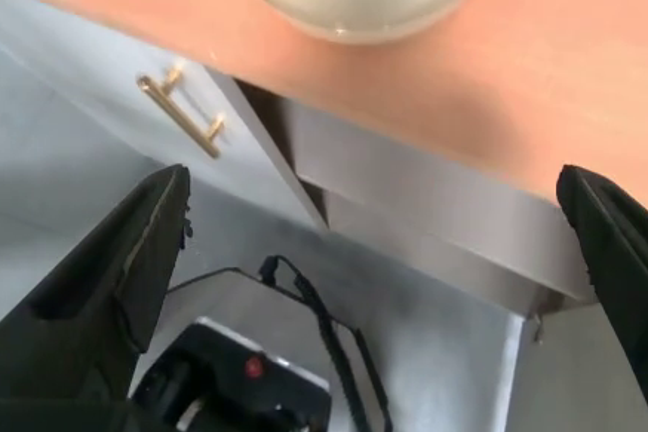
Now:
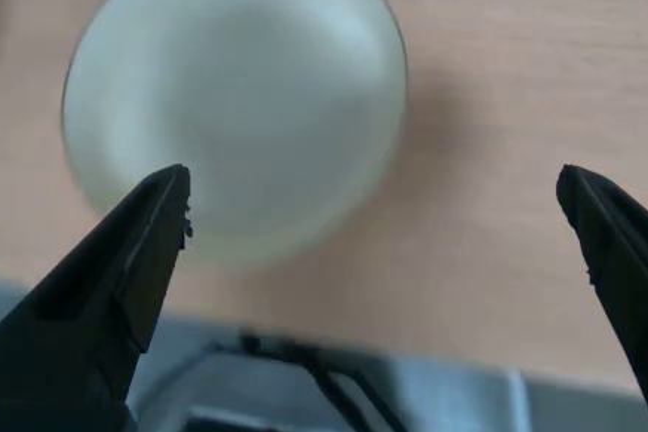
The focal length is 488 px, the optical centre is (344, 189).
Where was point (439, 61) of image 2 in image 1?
out of view
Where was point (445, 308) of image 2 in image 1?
[480, 116]
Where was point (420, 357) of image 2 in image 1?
[451, 146]
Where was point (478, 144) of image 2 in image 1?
[538, 12]
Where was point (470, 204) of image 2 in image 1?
[520, 51]
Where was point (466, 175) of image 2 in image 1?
[522, 31]
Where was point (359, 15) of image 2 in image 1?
out of view
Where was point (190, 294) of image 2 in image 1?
[291, 67]
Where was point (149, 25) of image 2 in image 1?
out of view
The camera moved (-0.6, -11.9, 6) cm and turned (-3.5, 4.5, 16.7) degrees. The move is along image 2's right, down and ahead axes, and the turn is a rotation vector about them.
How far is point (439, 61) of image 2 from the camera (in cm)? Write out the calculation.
Match in image 1: out of view, so can't triangulate
Estimated depth: about 21.7 cm
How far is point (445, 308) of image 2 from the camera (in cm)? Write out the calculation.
Match in image 1: (480, 116)
Lens distortion: small
Corrected for the turn = (480, 116) rotated by (3.5, -4.5, -16.7) degrees = (411, 57)
Shift in y = 57 - 308 = -251 px
Pixels from centre = 57 - 189 = -132 px
Depth = (focal length * move down - pixels from centre * move ahead) / shift = (488 * (-11.9) - (-132) * 6) / (-251) = (-5807.2 - (-792)) / (-251) = -5015.2 / (-251) = 20.0 cm
